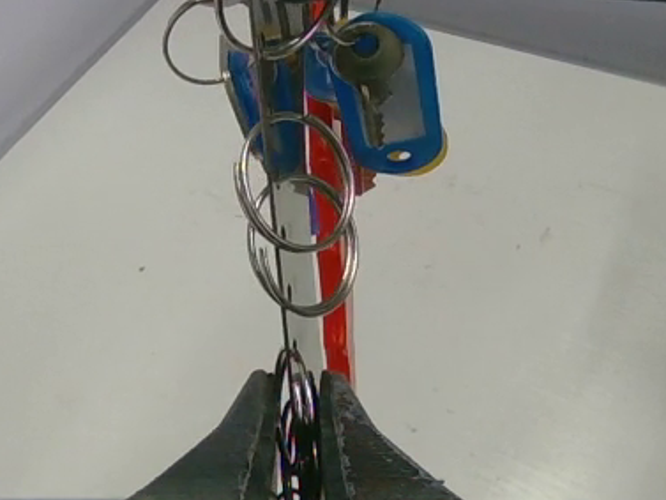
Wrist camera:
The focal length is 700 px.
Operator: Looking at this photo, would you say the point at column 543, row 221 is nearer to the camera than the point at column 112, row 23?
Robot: Yes
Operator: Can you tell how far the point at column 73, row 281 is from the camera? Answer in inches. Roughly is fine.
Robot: Looks like 24 inches.
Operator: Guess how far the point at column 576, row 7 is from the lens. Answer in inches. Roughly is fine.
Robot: 28 inches.
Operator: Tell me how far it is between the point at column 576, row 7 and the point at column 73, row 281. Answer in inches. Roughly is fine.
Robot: Approximately 22 inches.
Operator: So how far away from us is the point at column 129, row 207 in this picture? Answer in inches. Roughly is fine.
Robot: Approximately 26 inches.
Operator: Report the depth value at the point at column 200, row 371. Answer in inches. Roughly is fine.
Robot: 21 inches from the camera.
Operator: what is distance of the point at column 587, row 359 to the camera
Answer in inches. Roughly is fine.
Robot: The depth is 20 inches.
